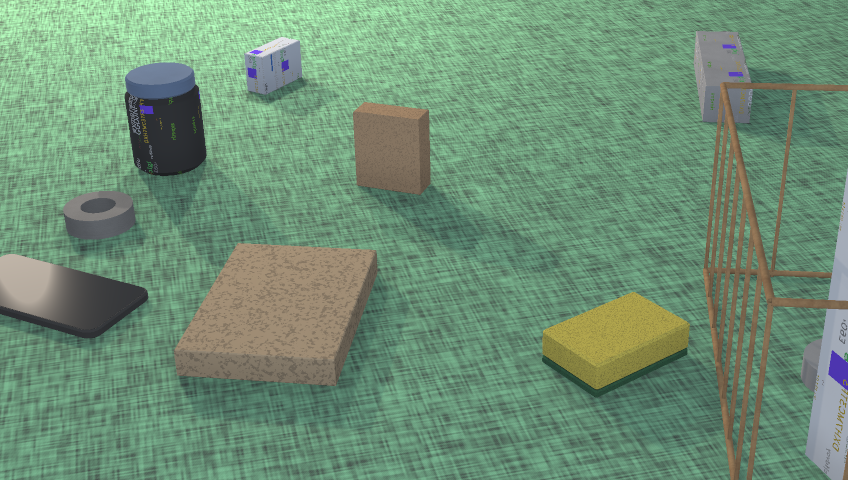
- From the jar at 165,118, how far is the phone at 64,296?
Options: 35.9 cm | 25.6 cm
- 25.6 cm
- What's the depth of pixel 312,250 in this frame?
Options: 104.3 cm | 23.0 cm | 48.9 cm
- 104.3 cm
- Which lies at the greater depth: the jar at 165,118 or the phone at 64,296?
Options: the phone | the jar
- the jar
